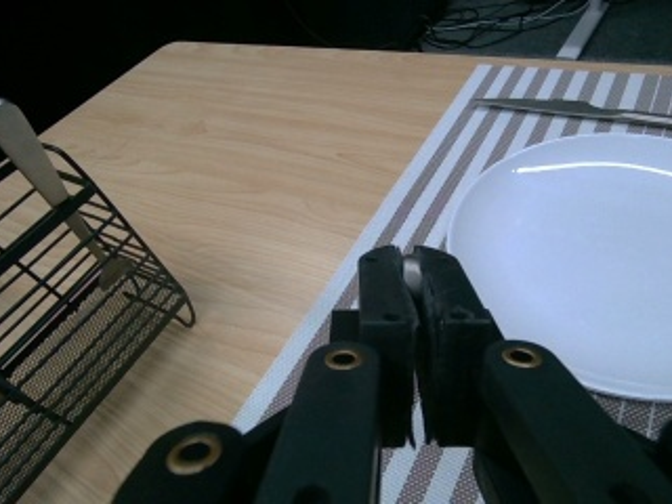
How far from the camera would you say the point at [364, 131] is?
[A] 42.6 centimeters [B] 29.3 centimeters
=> A
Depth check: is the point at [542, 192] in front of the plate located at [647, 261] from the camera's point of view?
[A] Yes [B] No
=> B
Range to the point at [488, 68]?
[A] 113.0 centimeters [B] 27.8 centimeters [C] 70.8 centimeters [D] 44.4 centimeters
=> D
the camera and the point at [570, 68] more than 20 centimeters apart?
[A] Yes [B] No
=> A
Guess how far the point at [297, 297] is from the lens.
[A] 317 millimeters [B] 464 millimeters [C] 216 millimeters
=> A
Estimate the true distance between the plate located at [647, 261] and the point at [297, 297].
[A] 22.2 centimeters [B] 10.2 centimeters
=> A
